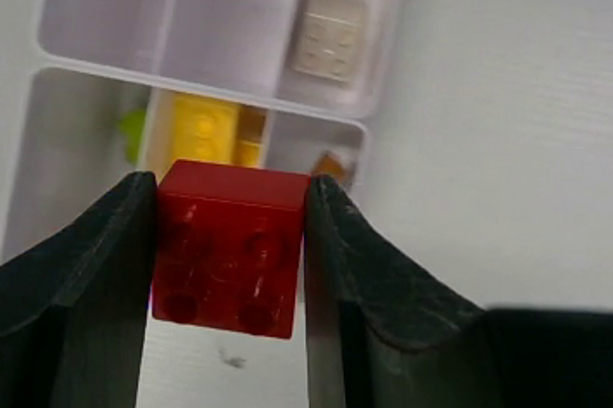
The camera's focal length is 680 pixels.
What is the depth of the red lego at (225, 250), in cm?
14.4
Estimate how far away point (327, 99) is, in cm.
39.2
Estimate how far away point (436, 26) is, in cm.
39.0
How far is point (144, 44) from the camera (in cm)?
40.0
